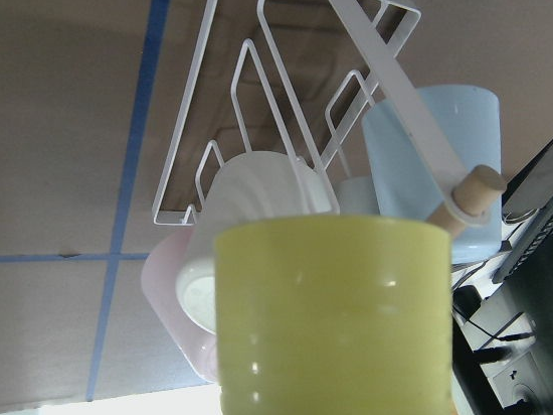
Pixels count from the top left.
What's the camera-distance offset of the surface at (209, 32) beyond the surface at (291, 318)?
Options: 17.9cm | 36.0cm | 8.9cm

17.9cm

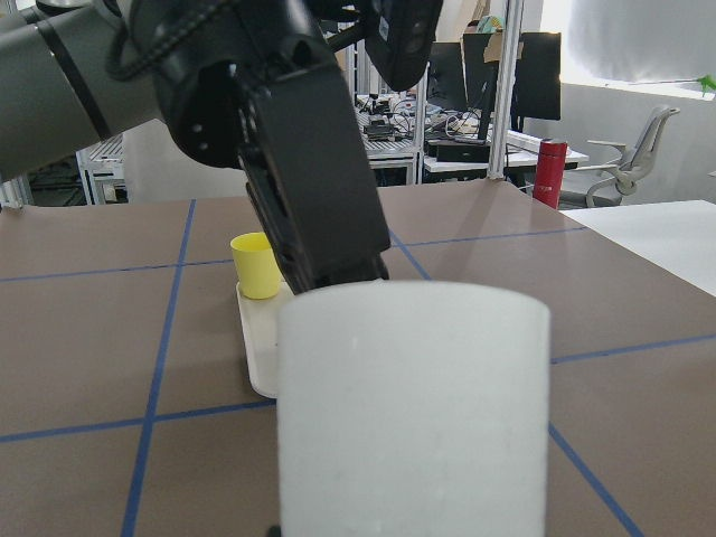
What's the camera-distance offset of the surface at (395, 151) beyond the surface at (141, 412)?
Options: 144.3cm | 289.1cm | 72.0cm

144.3cm

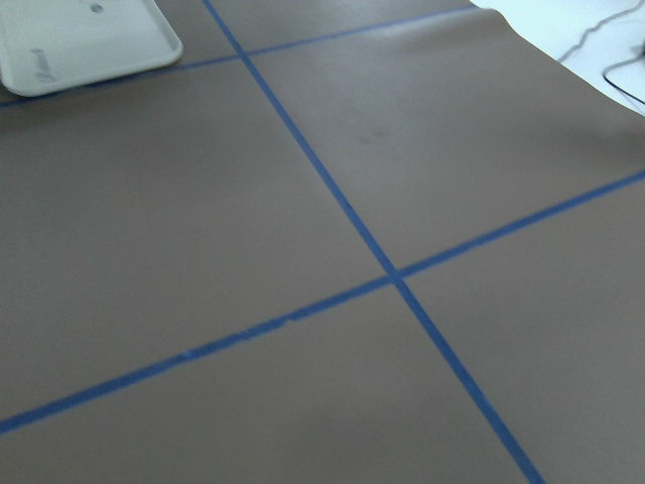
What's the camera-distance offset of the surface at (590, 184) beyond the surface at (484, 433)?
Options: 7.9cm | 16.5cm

16.5cm

